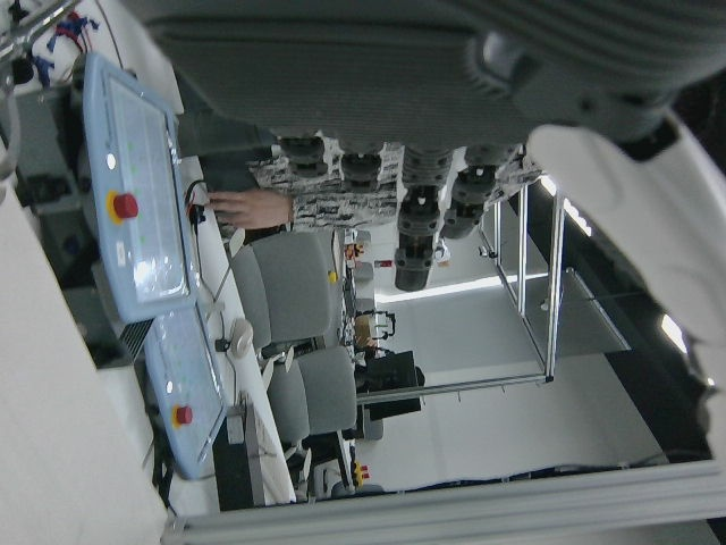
Question: the depth at the surface at [178, 122], in cm? Leave out the unit.
Answer: 87.6

Question: Which is nearer to the camera, would you say: the surface at [698, 293] or the surface at [154, 300]?
Answer: surface at [698, 293]

Question: For this image, is the camera closer to the surface at [235, 514] or not, when compared with the surface at [50, 407]? (yes/no)
Answer: no

Question: Please verify whether the lens is less than 46 centimeters from the surface at [242, 527]. (yes/no)
Answer: no

Question: The surface at [112, 211]: more than 40 centimeters from the lens or not? (yes/no)
Answer: yes

Question: How far is it from the surface at [112, 211] over to the surface at [242, 527], in cm? Leave out the unit.
Answer: 39.2

Question: Based on this photo, what's the distance between the surface at [178, 122] and the surface at [154, 300], in cm? Leave out the unit.
Answer: 37.5

